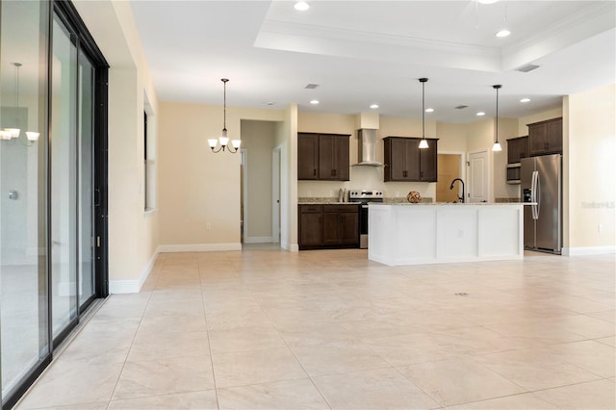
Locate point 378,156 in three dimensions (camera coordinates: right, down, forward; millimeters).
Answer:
(1547, -1063, 8977)

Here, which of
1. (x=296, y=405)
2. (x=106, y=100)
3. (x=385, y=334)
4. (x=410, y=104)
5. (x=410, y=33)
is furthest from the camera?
(x=410, y=104)

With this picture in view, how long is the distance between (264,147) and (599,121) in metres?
6.58

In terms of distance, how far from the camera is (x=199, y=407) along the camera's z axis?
1.92 m

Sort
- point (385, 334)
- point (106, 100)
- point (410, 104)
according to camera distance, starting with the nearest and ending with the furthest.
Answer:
point (385, 334) → point (106, 100) → point (410, 104)

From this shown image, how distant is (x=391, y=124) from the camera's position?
9.12 metres

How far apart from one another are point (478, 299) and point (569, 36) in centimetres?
333

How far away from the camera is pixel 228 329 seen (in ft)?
10.1

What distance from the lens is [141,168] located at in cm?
471

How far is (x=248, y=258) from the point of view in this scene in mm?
6820

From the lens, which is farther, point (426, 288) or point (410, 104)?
point (410, 104)

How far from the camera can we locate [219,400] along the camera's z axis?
1.98m

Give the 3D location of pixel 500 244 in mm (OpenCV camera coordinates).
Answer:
(3161, 654, 6723)

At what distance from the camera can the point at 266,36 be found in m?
4.88

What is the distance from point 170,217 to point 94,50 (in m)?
4.24

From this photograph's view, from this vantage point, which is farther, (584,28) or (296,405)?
(584,28)

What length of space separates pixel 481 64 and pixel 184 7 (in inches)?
160

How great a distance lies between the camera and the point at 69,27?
9.98 feet

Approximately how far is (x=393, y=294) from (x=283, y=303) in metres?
1.19

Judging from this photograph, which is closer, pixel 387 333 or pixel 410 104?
pixel 387 333

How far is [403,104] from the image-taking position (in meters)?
7.83

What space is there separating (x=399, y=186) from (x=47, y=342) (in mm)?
7688

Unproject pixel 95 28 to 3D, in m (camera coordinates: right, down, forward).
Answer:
(-1.73, -1.44, 3.34)
